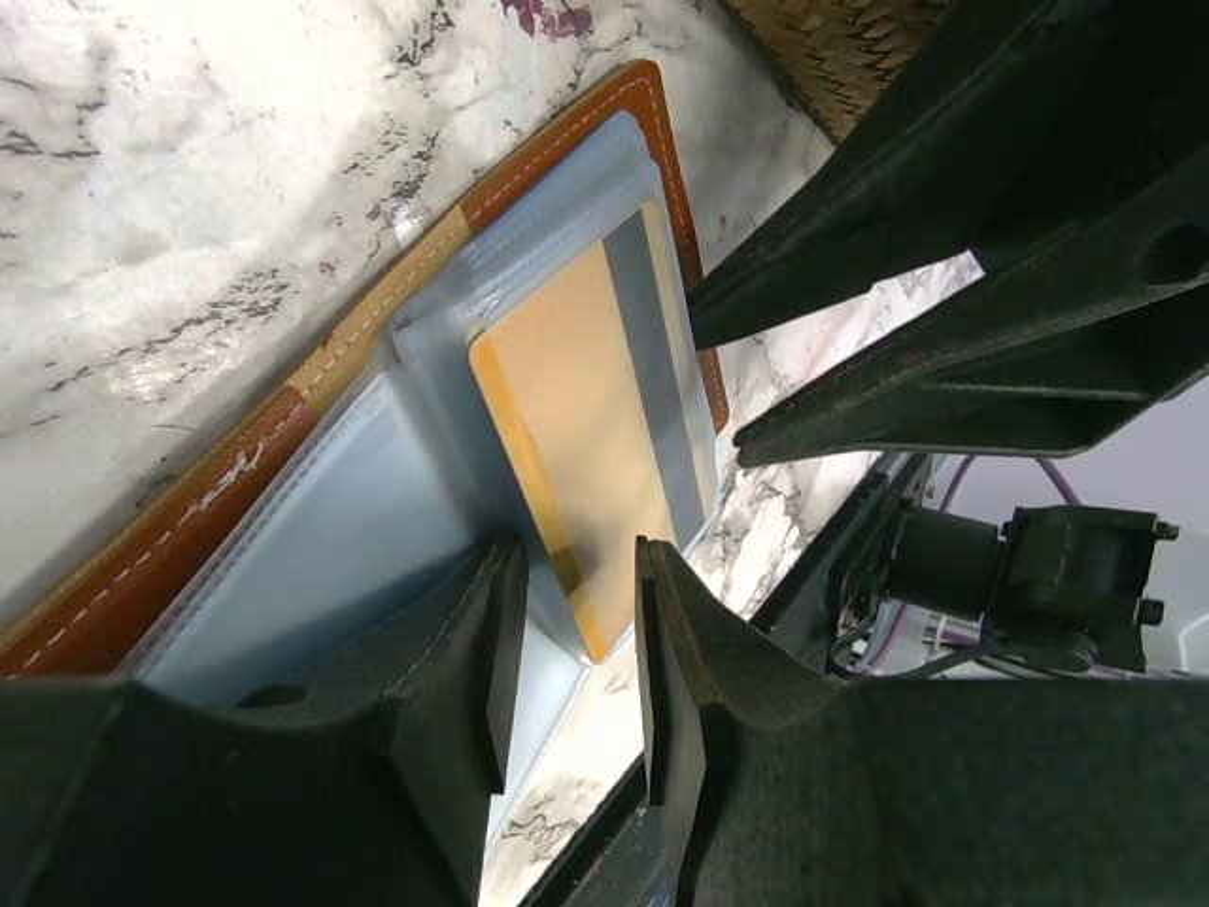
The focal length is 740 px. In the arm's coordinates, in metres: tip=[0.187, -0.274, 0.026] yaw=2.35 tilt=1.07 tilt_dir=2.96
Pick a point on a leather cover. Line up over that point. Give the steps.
Leather cover: pixel (85, 624)
Where the gripper would land: (575, 556)
Offset right in the picture ~ -0.081 m
Offset up in the picture ~ 0.022 m (measured in the arm's xy plane; from this camera angle, the point appears below the landing spot)
Picture right, in the arm's axes = (cos(yaw), sin(yaw)) = (cos(2.35), sin(2.35)) = (-0.703, 0.711)
Picture up, in the arm's axes = (-sin(yaw), cos(yaw)) = (-0.711, -0.703)
Move = offset right * picture right + offset up * picture up = -0.081 * (-0.703, 0.711) + 0.022 * (-0.711, -0.703) = (0.041, -0.073) m
Target = tip + move = (0.187, -0.274) + (0.041, -0.073) = (0.228, -0.347) m
Distance to move = sqrt(0.041**2 + (-0.073)**2) = 0.084 m
Already lined up (within 0.02 m)? 0.084 >= 0.02, so no
